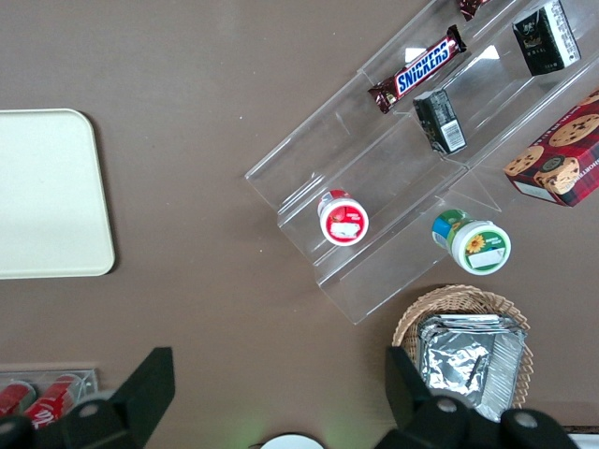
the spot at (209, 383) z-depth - 66.3 centimeters
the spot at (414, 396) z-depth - 10.6 centimeters
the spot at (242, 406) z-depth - 67.8 centimeters
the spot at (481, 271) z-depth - 36.7 centimeters
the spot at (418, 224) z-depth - 56.0 centimeters
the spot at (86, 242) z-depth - 58.6 centimeters
